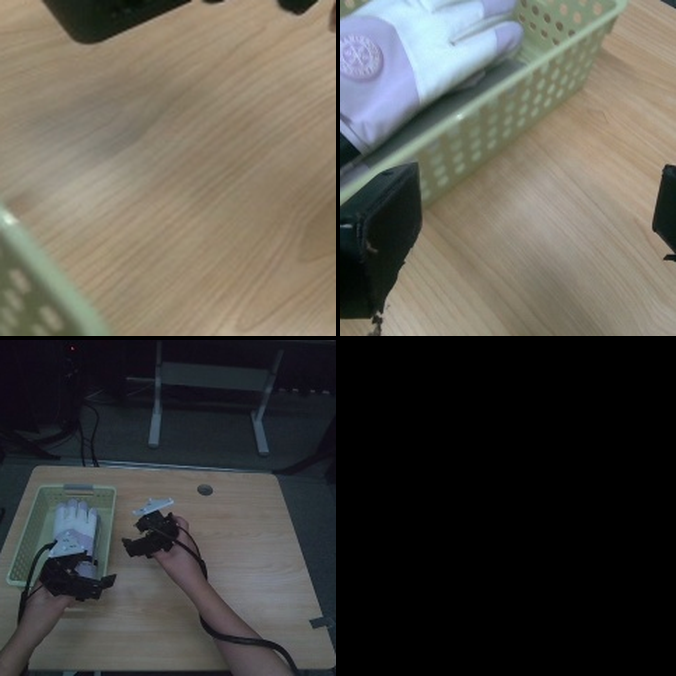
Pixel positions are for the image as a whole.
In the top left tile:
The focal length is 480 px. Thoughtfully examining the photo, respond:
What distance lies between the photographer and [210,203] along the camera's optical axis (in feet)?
0.904

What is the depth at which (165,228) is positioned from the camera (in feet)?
0.840

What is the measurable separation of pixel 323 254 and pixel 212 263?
2.59 inches

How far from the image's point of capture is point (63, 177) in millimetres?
253

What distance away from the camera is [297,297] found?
258mm

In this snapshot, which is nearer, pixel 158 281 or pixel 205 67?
pixel 158 281

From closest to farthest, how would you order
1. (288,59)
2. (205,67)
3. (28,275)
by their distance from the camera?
(28,275) < (205,67) < (288,59)

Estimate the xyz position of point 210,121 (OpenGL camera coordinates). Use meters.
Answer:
(0.024, 0.029, -0.313)

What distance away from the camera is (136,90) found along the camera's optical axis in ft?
1.016

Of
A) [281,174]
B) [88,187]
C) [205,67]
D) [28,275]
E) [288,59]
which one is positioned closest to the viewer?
[28,275]

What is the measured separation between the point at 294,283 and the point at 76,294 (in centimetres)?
16.0

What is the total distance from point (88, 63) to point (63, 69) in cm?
1.8

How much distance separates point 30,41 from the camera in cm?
30.6

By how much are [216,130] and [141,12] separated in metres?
0.177

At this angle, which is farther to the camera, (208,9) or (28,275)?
(208,9)

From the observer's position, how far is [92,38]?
0.470 feet

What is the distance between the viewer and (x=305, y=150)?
1.066ft

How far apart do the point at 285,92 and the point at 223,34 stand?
0.063 meters

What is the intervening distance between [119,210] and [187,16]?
0.183 metres

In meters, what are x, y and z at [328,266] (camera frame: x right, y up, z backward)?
(0.083, -0.052, -0.277)

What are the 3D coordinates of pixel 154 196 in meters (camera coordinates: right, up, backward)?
(-0.008, -0.016, -0.266)

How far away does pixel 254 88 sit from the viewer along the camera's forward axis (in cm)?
34.6
